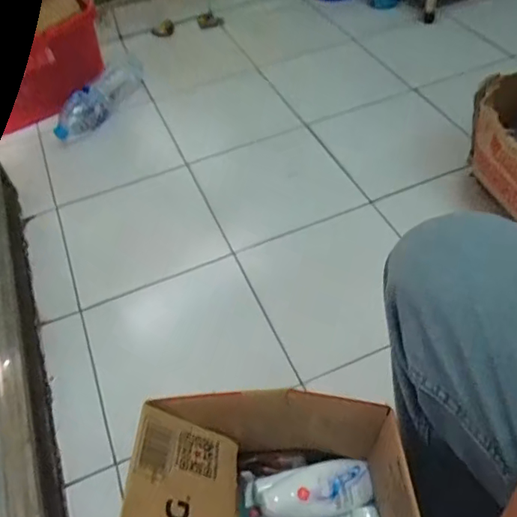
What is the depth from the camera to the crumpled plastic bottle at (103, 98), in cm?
135.6
